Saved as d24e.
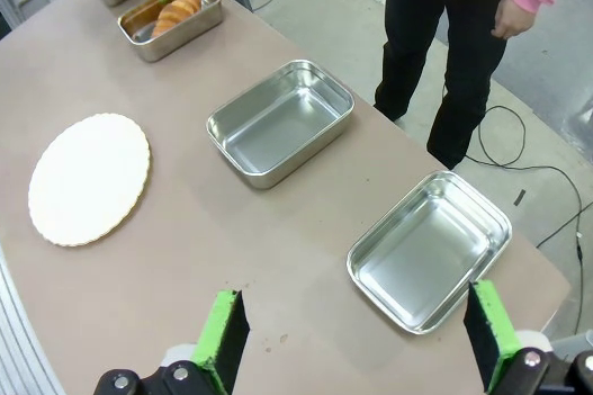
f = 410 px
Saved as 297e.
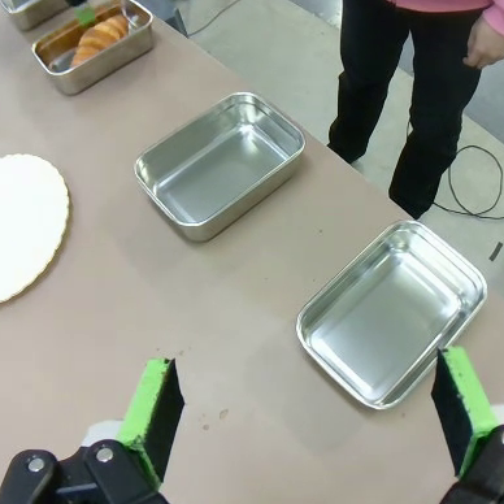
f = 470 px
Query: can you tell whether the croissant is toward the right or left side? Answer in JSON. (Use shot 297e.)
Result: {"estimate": "left"}
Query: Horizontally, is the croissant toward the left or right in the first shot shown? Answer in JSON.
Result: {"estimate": "left"}
